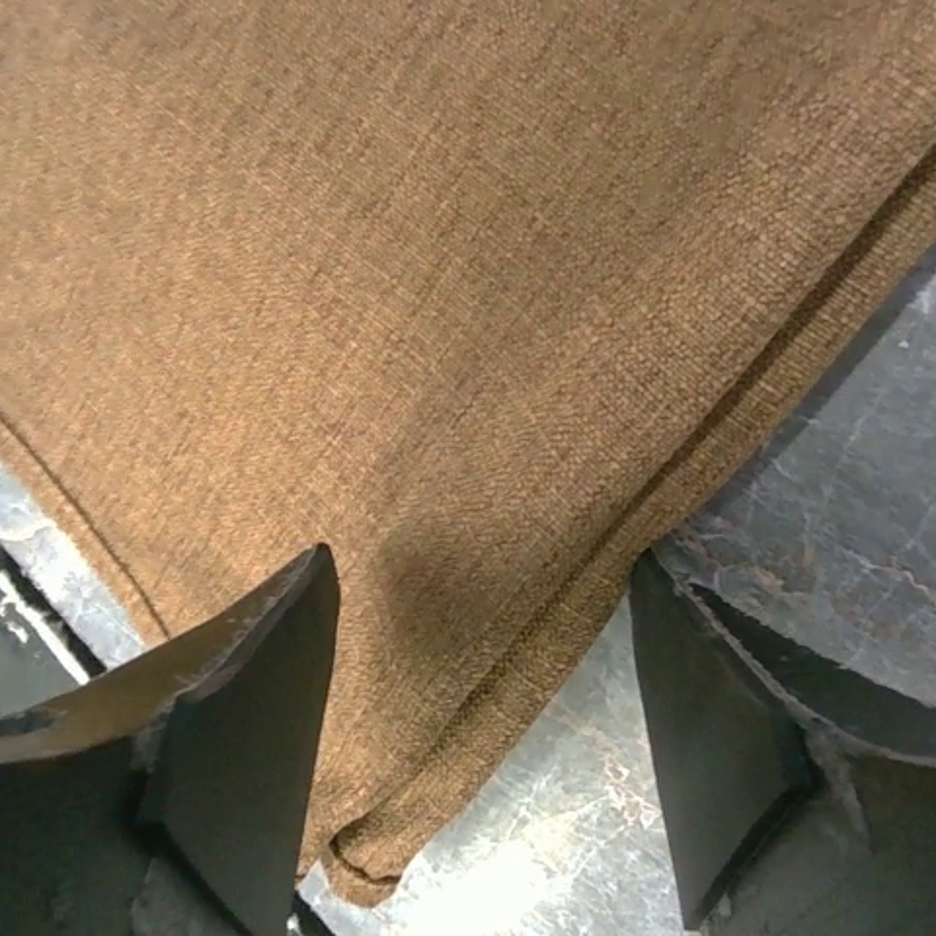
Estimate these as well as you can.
Prompt: Robot, is the brown napkin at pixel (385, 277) under 3 cm from your finger tips?
Response: No.

